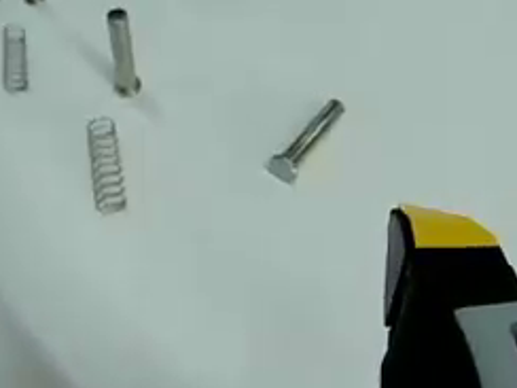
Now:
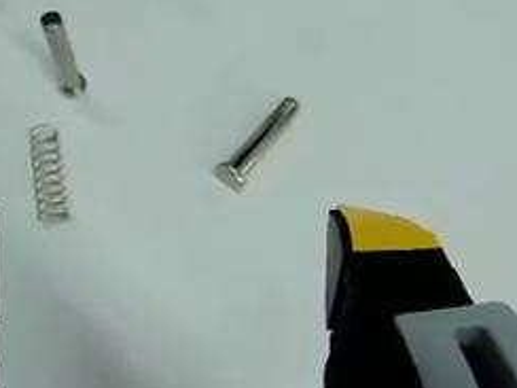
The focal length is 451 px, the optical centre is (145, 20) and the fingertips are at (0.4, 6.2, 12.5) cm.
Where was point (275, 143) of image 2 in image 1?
[322, 140]
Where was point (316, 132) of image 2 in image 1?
[361, 132]
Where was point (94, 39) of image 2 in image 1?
[146, 45]
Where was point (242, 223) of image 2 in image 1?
[294, 216]
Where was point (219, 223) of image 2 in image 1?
[271, 216]
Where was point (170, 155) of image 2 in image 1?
[223, 151]
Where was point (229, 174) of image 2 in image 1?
[284, 167]
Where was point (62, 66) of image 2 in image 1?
[121, 64]
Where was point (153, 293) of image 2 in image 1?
[210, 280]
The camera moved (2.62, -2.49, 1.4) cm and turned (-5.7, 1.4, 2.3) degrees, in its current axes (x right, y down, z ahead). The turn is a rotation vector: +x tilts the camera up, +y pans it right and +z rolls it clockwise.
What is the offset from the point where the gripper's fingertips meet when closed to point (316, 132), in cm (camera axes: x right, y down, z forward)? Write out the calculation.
Match in image 1: (361, 132)
Lens distortion: noticeable, but triangulation still works here
Corrected for the turn = (361, 132) rotated by (5.7, -1.4, -2.3) degrees = (347, 76)
Parallax in y = 76 - 132 = -56 px
Pixels from centre = 76 - 20 = 56 px
Depth = (focal length * move down - pixels from centre * move ahead) / parallax = (451 * (-2.49) - 56 * 1.4) / (-56) = (-1122.99 - 78.4) / (-56) = -1201.39 / (-56) = 21.5 cm
Right of the camera ≈ 8.8 cm
Down from the camera ≈ 5.7 cm
From the fingertips = (right, down, depth) - fingertips = (8.8, 5.7, 21.5) - (0.4, 6.2, 12.5) = (8.4, -0.5, 9.0) cm
If I closed now, would that point be between the fingertips? no
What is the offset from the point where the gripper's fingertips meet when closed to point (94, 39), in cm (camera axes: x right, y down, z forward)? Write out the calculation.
Match in image 1: (146, 45)
Lens distortion: small
Corrected for the turn = (146, 45) rotated by (5.7, -1.4, -2.3) degrees = (135, 0)
Parallax in x = 135 - 94 = 41 px
Pixels from centre = 135 - 145 = -10 px
Depth = (focal length * move right - pixels from centre * move ahead) / parallax = (451 * 2.62 - (-10) * 1.4) / 41 = (1181.62 - (-14)) / 41 = 1195.62 / 41 = 29.2 cm
Right of the camera = (x - centre x) * depth / focal length = (94 - 145) * 29.2 / 451 = -3.3 cm
Down from the camera = (y - centre y) * depth / focal length = (39 - 20) * 29.2 / 451 = 1.2 cm
From the fingertips = (right, down, depth) - fingertips = (-3.3, 1.2, 29.2) - (0.4, 6.2, 12.5) = (-3.7, -5.0, 16.7) cm
If I closed now, would that point be between the fingertips? no
